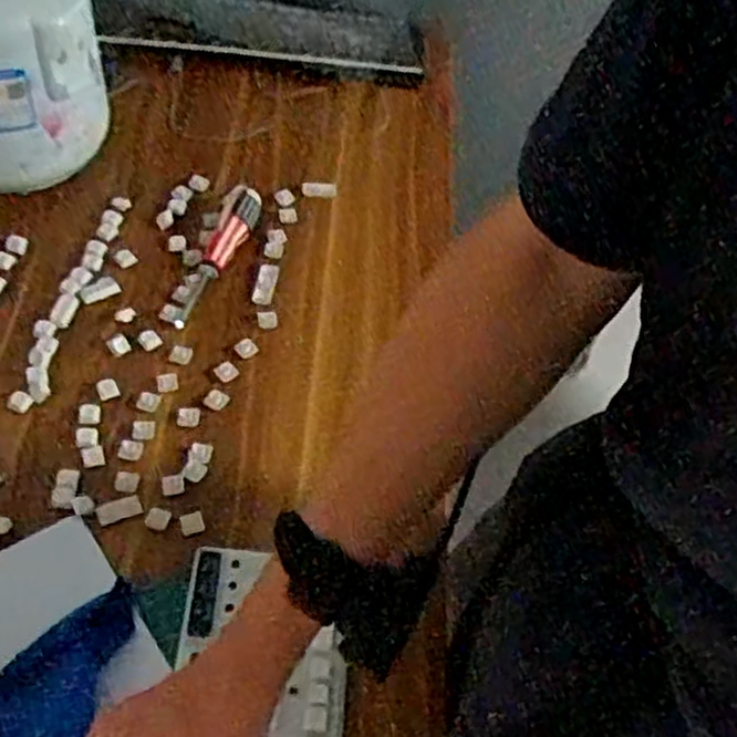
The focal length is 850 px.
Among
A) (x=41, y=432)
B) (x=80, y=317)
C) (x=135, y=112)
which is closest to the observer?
(x=41, y=432)

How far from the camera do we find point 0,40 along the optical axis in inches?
34.24

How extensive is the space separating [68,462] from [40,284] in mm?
223

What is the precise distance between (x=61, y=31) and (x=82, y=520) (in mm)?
494

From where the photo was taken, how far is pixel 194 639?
0.643 meters

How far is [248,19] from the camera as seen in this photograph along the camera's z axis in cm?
120.9

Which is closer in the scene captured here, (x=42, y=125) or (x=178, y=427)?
(x=178, y=427)

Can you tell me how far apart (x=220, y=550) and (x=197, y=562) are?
0.022 metres

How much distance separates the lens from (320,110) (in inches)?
42.11

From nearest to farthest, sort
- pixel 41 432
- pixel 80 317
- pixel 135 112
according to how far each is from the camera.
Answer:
1. pixel 41 432
2. pixel 80 317
3. pixel 135 112

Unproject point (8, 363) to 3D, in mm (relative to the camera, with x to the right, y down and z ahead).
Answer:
(-342, -4, 802)

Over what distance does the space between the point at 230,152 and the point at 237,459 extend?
1.518 ft

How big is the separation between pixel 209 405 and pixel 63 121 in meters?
0.364

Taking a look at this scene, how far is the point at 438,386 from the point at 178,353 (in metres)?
0.252

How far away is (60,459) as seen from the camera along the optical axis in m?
0.735

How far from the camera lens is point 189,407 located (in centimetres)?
78.3

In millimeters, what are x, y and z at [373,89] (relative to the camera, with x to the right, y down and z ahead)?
(5, -346, 1081)

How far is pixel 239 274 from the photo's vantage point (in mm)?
890

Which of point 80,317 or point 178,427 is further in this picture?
point 80,317

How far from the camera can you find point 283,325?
866 mm

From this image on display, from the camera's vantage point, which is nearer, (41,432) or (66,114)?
(41,432)

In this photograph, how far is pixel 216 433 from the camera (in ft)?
2.527

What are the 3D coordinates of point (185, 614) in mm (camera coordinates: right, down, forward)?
(-144, 193, 654)
